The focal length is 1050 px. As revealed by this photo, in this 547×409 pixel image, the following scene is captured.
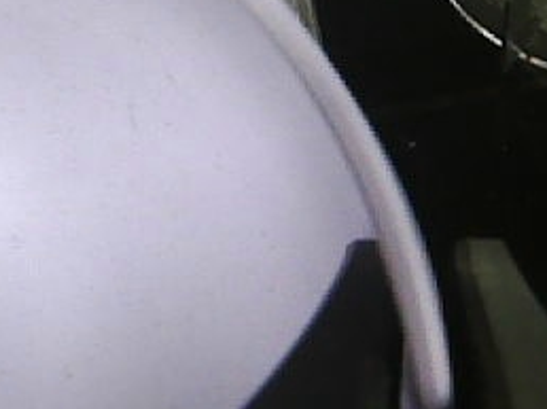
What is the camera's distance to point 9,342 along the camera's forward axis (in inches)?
7.30

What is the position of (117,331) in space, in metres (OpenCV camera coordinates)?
(-0.024, 0.020, 0.178)

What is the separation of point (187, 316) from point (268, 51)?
0.046 m

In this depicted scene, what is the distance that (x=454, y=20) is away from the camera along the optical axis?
460 mm

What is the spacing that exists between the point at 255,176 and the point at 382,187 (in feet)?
0.173

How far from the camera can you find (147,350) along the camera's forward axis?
17.5 cm

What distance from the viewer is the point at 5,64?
18.6cm

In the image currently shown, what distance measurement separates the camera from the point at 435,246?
0.408 meters

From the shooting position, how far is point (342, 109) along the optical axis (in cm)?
12.2

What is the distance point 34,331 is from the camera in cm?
18.4

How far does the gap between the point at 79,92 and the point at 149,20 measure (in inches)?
0.85

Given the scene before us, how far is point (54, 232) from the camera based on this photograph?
185 millimetres

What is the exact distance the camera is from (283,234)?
0.532ft

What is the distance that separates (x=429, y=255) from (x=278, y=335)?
0.817 ft

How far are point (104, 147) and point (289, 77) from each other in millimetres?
45

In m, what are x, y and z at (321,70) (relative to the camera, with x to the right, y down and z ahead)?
(0.005, -0.016, 0.124)

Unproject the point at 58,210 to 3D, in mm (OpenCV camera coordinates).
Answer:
(-35, 1, 185)

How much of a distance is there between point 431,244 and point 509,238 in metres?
0.031
